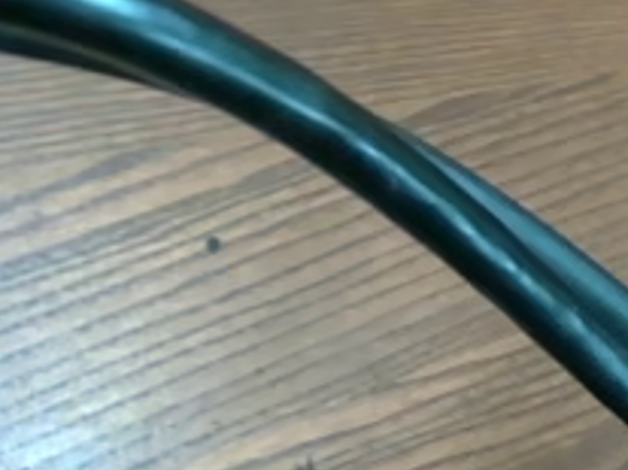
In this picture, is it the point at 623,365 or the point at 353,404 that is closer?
the point at 623,365

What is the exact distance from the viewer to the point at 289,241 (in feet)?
1.350

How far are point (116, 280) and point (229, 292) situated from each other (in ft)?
0.130

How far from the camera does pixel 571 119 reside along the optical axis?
505 millimetres

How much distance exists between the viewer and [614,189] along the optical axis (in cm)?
49.4

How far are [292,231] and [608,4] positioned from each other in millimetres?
263

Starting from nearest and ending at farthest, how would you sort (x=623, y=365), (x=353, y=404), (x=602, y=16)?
(x=623, y=365), (x=353, y=404), (x=602, y=16)

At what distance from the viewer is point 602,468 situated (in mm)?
413

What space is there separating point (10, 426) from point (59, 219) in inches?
3.02

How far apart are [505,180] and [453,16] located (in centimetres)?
9.4

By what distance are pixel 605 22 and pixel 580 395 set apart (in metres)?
0.234

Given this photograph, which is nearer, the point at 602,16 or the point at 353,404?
the point at 353,404

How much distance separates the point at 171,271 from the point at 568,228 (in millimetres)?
192

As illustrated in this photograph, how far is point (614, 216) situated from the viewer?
1.590 ft

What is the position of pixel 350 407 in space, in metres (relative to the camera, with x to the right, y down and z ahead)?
(0.015, 0.067, 0.387)

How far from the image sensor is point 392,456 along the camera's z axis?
38.3 centimetres

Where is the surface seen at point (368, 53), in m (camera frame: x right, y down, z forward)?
(0.027, -0.084, 0.473)

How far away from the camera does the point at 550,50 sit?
0.522 m

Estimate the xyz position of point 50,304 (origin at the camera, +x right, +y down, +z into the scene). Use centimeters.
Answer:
(-8.6, 2.4, 36.7)

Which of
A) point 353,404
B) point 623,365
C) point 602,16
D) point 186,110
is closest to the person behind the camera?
point 623,365

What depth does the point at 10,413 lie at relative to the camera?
0.346 metres

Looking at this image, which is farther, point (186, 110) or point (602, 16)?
point (602, 16)

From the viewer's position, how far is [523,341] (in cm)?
42.9
